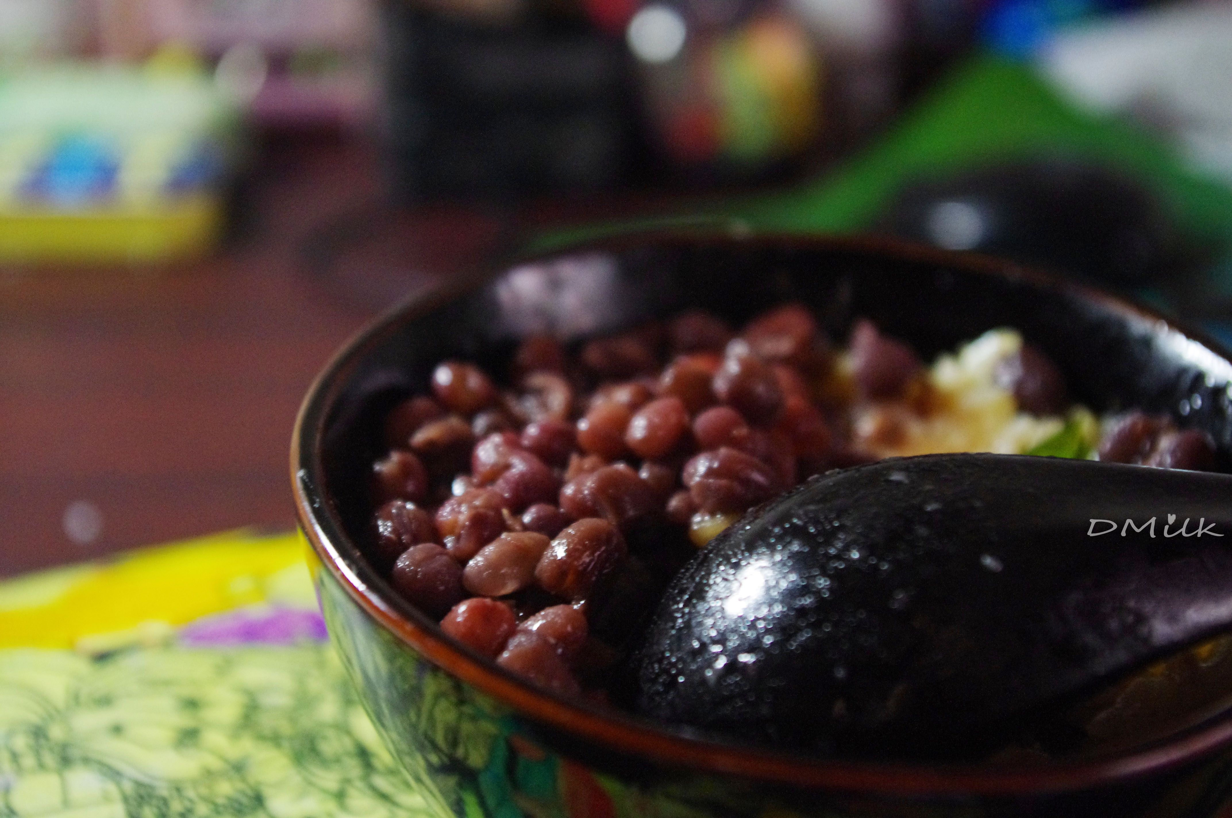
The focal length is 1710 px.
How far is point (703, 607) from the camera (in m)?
0.174
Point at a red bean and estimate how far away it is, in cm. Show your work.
Location: (609, 495)
Edge pixels: (561, 494), (657, 498)
Apparent size = √((657 − 561)² + (498 − 494)²) = 96 px
True size ≈ 1.1 cm
Depth = focal length × true size / apparent size = 1710 × 1.1 / 96 = 19.6 cm
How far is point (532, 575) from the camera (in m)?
0.187
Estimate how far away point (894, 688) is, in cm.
16.3
